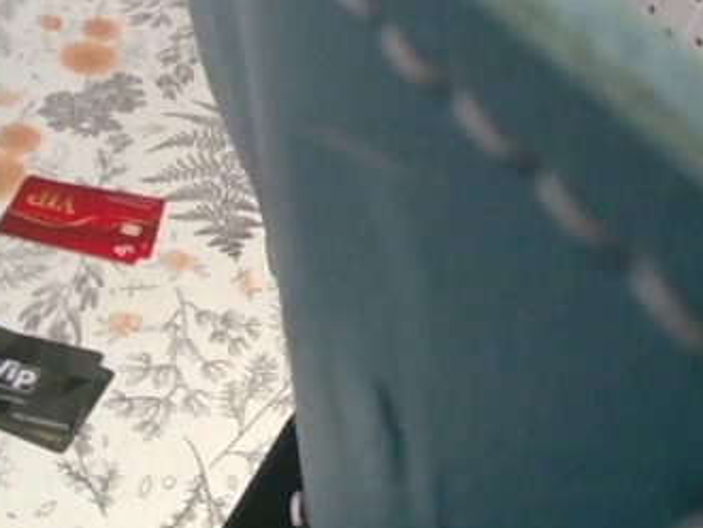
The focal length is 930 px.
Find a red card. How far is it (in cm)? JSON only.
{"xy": [90, 220], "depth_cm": 56.5}
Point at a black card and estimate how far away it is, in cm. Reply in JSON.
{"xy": [3, 377], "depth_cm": 46.8}
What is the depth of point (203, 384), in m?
0.492
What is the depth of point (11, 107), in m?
0.630
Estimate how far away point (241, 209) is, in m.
0.604
